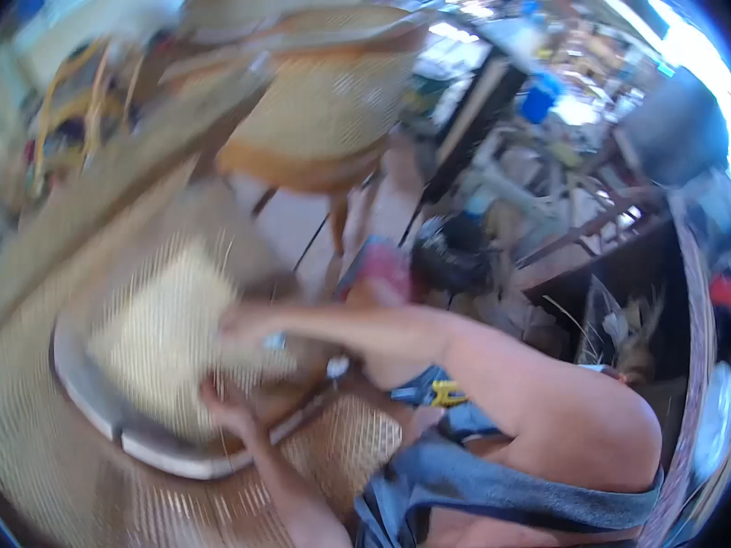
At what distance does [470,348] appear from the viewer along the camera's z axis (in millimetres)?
276

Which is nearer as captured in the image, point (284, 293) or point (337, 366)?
point (284, 293)

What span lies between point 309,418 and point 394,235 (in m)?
0.855

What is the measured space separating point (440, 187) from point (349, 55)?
798mm

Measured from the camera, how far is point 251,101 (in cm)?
18.5

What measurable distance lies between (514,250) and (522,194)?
0.794 feet

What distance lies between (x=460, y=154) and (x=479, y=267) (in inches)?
16.85

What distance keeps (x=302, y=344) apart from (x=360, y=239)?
62.3 cm

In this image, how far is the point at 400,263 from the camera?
1.103m

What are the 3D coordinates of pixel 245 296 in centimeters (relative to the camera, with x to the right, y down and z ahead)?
(-22.0, 4.1, 48.3)

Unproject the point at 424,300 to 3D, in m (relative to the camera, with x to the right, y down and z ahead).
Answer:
(0.234, 0.105, 1.104)

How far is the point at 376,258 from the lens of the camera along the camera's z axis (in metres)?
1.082

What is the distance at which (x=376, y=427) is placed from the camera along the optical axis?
1.498 feet

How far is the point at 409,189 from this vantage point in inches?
57.45

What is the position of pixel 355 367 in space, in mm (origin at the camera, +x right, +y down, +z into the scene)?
(-22, 216, 625)

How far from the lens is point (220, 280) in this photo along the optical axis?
445 mm

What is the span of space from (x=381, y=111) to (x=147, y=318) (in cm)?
65.2

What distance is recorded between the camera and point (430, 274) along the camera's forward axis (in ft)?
3.416

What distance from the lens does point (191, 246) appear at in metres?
0.406
